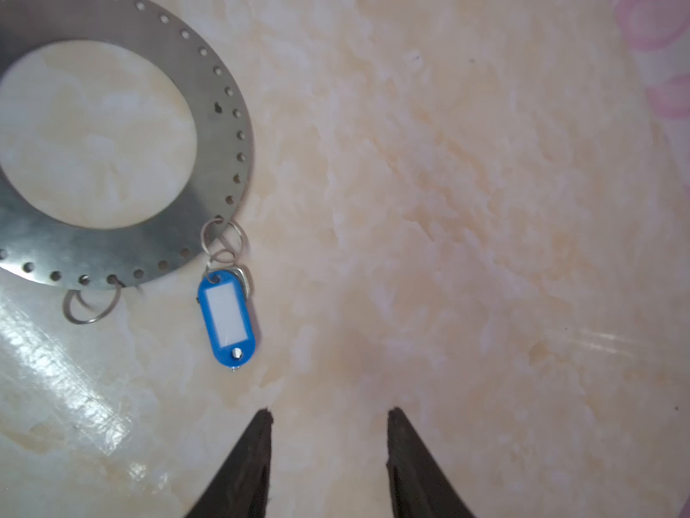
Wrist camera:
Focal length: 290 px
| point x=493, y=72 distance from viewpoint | 0.225 m |
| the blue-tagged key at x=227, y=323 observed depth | 0.150 m |
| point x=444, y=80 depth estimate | 0.208 m |
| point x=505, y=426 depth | 0.224 m |
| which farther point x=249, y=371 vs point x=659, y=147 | point x=659, y=147 |
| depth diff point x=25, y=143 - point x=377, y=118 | -0.065 m |
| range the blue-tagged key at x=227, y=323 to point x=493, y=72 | 0.249 m |
